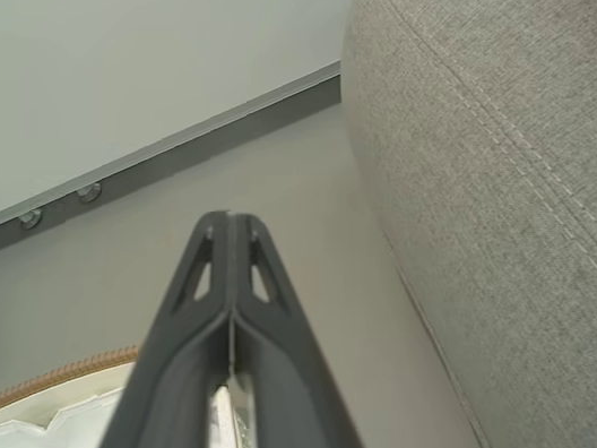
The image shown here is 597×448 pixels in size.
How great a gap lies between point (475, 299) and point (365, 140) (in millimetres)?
143

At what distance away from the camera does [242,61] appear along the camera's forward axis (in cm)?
66.4

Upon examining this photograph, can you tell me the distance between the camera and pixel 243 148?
76.6 centimetres

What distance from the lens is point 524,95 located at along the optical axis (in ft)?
0.780

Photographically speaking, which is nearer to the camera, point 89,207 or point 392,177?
point 392,177

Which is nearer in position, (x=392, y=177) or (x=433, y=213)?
(x=433, y=213)

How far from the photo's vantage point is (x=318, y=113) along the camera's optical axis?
764 millimetres

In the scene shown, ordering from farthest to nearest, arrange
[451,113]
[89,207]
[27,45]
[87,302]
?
[89,207], [87,302], [27,45], [451,113]

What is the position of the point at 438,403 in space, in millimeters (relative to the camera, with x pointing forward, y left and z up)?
(500, -115, -150)

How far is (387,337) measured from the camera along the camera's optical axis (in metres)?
0.545

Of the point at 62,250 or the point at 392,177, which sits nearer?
the point at 392,177

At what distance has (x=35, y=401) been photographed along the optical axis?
1.481 feet

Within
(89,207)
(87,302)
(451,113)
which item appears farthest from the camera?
(89,207)

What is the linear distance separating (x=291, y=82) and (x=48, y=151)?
0.328 meters

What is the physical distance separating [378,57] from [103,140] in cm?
47.0

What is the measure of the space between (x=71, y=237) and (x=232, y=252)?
740 millimetres

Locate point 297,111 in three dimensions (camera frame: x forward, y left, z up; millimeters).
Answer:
(770, 0, 156)

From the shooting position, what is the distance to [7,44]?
564 millimetres

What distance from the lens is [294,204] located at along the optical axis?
0.677 m

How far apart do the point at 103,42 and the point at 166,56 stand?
7.6 cm

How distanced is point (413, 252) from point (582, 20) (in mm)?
144

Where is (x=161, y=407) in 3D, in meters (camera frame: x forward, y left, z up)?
(0.066, 0.016, -0.022)

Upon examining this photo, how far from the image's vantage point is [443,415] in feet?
1.621
